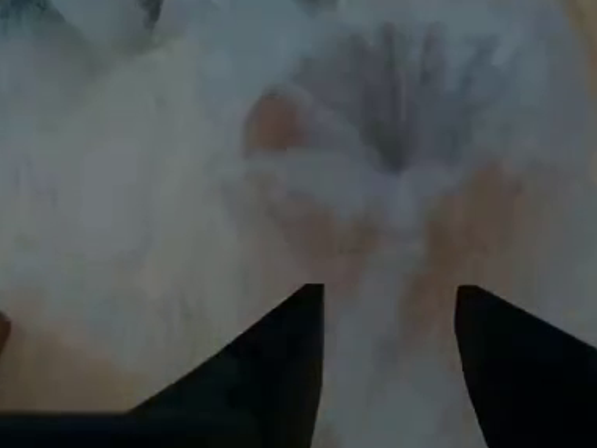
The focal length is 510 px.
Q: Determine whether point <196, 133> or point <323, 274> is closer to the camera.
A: Point <323, 274>
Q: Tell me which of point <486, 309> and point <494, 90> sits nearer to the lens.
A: Point <486, 309>
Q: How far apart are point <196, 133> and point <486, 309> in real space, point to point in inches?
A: 11.0in
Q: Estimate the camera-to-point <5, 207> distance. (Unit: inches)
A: 14.4in
